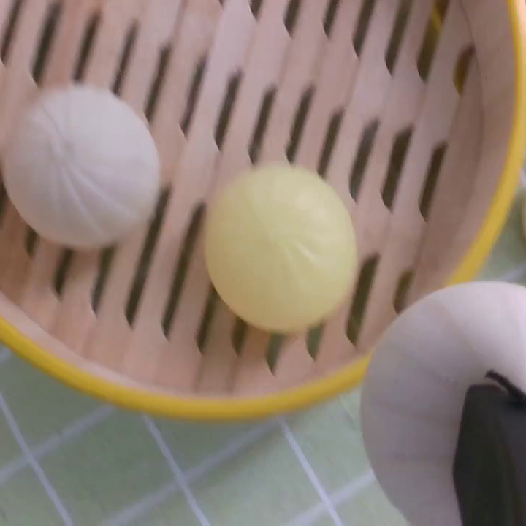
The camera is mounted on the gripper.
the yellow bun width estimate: 2 inches
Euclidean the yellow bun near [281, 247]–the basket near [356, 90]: 3 inches
